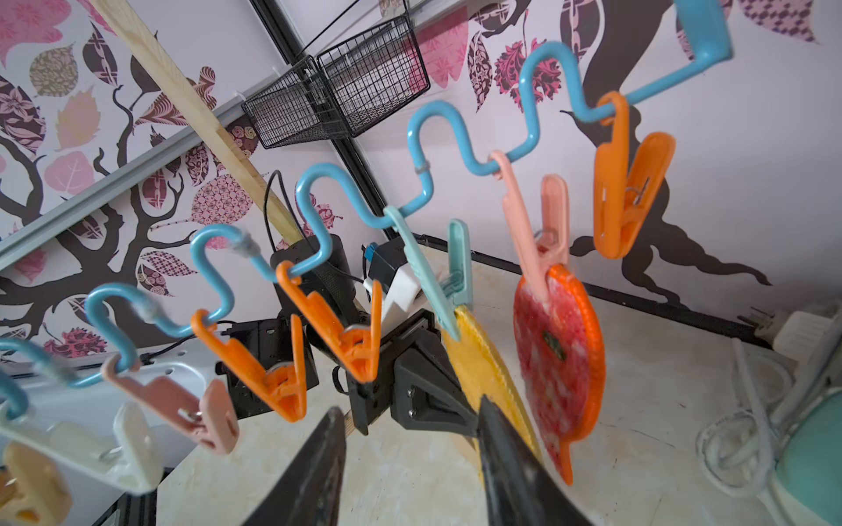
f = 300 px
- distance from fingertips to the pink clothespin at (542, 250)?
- Approximately 9.7cm
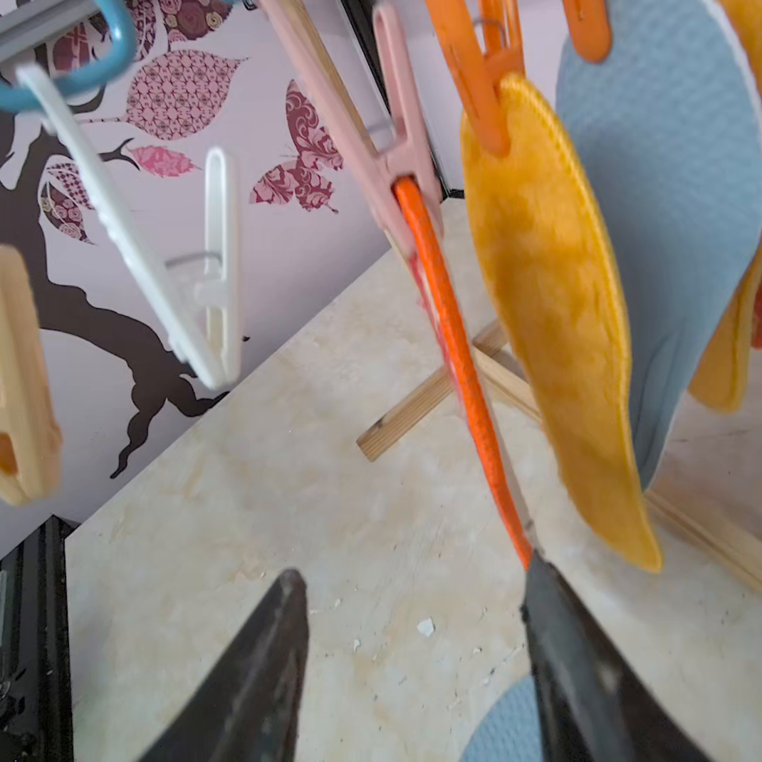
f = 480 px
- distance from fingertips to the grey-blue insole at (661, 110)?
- Approximately 14.3cm
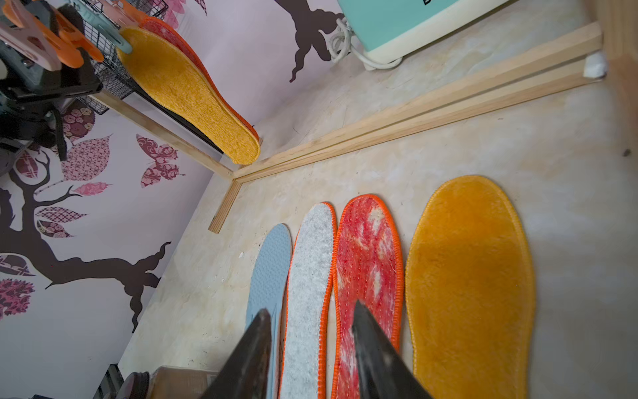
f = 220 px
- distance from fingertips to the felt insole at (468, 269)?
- Approximately 13.1cm
